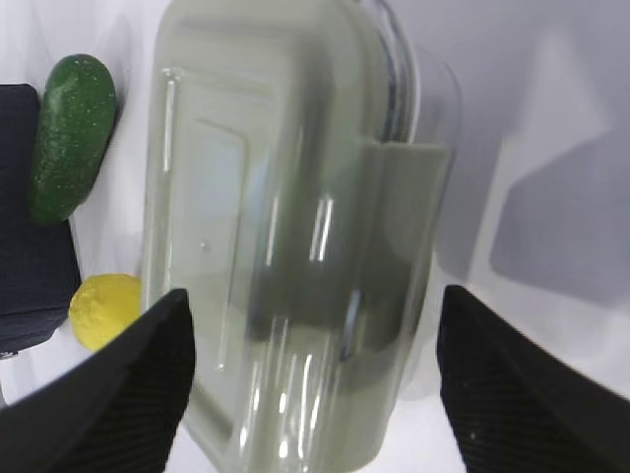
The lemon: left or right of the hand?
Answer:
left
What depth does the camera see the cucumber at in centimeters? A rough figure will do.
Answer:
around 30 centimeters
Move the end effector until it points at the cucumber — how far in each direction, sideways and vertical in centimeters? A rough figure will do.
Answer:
left 14 centimeters, then up 1 centimeter
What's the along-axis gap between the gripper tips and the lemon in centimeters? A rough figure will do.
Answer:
around 14 centimeters
